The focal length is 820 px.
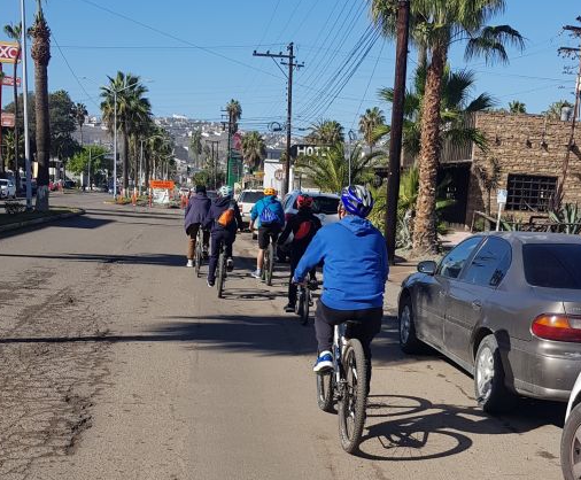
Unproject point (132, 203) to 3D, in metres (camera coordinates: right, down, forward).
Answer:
(-12.48, -2.85, 64.88)

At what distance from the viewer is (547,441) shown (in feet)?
20.7

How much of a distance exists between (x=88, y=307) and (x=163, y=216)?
116ft

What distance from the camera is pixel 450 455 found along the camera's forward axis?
5842 mm

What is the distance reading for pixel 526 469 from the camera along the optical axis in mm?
5603

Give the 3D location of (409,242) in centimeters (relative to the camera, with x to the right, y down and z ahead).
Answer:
(384, 9, 2656)

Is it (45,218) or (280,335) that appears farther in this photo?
(45,218)

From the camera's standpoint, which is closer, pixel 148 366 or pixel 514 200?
pixel 148 366

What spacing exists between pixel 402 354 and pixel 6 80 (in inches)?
2368

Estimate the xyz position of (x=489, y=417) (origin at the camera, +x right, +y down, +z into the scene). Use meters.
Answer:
(1.68, 1.49, 6.91)

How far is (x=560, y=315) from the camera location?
6158 mm

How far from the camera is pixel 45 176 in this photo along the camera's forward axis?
37.0m

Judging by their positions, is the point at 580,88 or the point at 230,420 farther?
the point at 580,88

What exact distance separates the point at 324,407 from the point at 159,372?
189 cm

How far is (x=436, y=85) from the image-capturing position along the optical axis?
72.7 feet

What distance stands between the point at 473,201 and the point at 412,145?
26.3 feet

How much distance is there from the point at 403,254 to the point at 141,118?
56.4 meters

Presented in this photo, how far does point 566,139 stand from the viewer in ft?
108

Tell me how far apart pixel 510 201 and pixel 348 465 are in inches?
1135

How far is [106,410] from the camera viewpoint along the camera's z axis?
6.50 meters

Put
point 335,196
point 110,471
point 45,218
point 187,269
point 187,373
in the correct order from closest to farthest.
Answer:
point 110,471, point 187,373, point 187,269, point 335,196, point 45,218

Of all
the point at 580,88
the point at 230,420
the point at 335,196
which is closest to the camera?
the point at 230,420

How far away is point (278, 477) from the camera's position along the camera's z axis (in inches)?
204
